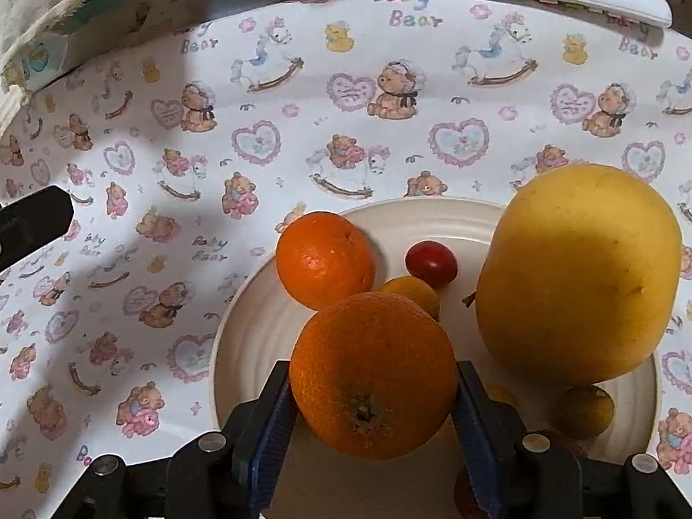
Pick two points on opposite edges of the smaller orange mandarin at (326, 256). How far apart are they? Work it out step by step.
Real span: about 4.6 cm
Opposite edges: (278, 275), (368, 240)
Span in the image = sqrt((368 - 278)^2 + (275 - 240)^2) = 97 px
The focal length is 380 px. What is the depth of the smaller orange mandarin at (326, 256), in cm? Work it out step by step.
Distance = focal length * real span / span in the image = 380 * 4.6 / 97 = 18.0 cm
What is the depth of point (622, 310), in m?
0.098
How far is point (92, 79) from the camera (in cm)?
20.2
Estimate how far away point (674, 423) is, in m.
0.128
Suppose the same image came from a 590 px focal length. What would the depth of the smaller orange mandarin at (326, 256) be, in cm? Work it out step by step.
Distance = focal length * real span / span in the image = 590 * 4.6 / 97 = 28.0 cm
